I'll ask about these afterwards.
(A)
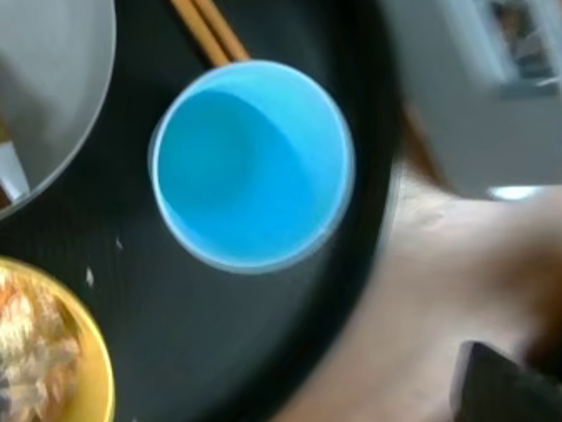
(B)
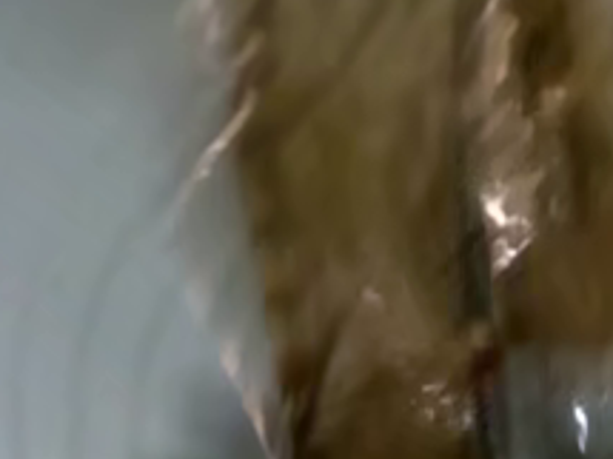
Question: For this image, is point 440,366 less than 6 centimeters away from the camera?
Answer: No

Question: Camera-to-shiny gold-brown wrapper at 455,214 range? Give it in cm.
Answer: 8.7 centimeters

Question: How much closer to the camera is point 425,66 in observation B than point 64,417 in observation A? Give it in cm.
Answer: 15.8 centimeters

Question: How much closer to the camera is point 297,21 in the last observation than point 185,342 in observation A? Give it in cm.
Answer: 19.5 centimeters

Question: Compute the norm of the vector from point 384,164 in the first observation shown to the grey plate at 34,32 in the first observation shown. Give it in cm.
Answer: 19.3 centimeters

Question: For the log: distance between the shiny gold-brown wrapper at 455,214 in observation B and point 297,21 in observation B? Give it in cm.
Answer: 2.5 centimeters

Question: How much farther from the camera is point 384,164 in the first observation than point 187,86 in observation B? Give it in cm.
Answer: 20.1 centimeters

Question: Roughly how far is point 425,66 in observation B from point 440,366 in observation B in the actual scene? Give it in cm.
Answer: 2.9 centimeters

